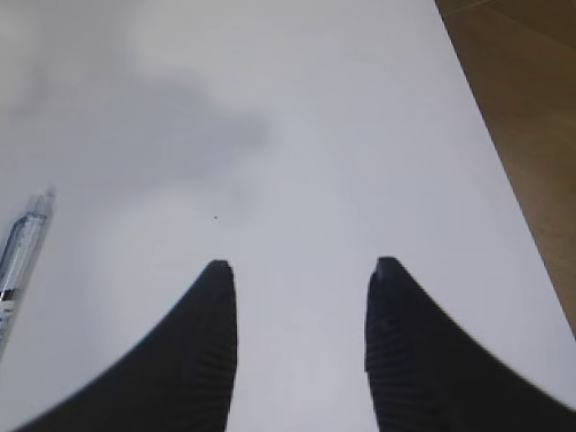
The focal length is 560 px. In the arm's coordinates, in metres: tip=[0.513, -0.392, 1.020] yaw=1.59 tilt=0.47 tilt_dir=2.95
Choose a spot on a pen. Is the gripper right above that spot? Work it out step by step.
Pen: pixel (29, 229)
Spot straight below the gripper: (252, 211)
Offset right in the image ≈ -0.128 m
Offset up in the image ≈ -0.009 m
Image right, in the arm's axes = (cos(yaw), sin(yaw)) = (cos(1.59), sin(1.59)) = (-0.019, 1.000)
Image up, in the arm's axes = (-sin(yaw), cos(yaw)) = (-1.000, -0.019)
Move = offset right × image right + offset up × image up = -0.128 × (-0.019, 1.000) + (-0.009) × (-1.000, -0.019) = (0.011, -0.128) m
Goal = tip + move = (0.513, -0.392) + (0.011, -0.128) = (0.524, -0.520) m
Distance to move = √(0.011² + (-0.128)²) = 0.128 m
Lined up (within 0.02 m)? 0.128 ≥ 0.02, so no
